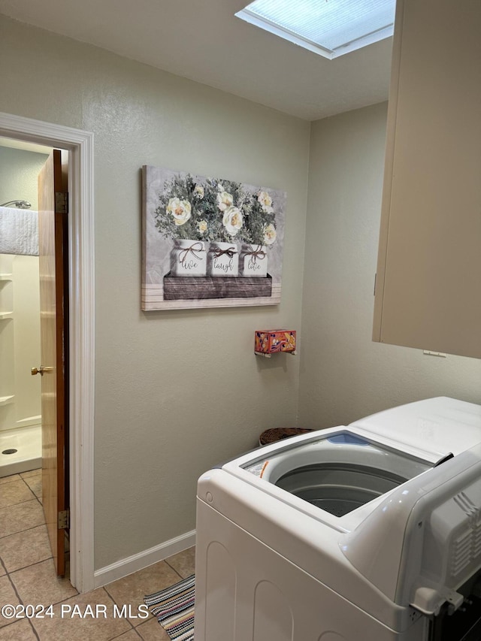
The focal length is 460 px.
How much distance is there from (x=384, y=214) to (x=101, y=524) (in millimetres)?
1973

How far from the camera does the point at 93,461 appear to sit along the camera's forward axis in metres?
2.11

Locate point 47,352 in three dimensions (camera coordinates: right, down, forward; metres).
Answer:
(-1.01, 0.17, 2.42)

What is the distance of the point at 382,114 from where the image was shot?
236 centimetres

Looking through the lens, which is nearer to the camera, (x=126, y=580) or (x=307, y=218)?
(x=126, y=580)

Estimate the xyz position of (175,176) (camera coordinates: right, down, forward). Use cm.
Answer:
(-30, -67, 215)

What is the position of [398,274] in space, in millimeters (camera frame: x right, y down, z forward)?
(287, -83, 836)

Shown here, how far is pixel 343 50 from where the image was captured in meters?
1.84

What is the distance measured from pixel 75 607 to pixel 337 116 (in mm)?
2786

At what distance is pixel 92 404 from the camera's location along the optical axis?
6.78 ft

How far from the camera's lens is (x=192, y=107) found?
2223mm

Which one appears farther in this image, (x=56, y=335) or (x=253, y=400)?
(x=253, y=400)

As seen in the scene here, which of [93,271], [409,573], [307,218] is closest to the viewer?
[409,573]

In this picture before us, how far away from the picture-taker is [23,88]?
175 cm

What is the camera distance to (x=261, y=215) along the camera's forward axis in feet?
8.27

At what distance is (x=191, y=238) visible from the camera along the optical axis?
2.24m

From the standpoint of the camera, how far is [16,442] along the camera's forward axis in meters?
3.65

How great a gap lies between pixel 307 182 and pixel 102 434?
72.0 inches

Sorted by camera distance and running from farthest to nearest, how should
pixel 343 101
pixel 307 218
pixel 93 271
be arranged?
1. pixel 307 218
2. pixel 343 101
3. pixel 93 271

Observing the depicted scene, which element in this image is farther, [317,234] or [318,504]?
[317,234]

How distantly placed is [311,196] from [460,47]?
2.06 metres

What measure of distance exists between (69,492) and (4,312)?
2053 millimetres

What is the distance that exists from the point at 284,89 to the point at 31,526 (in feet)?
9.05
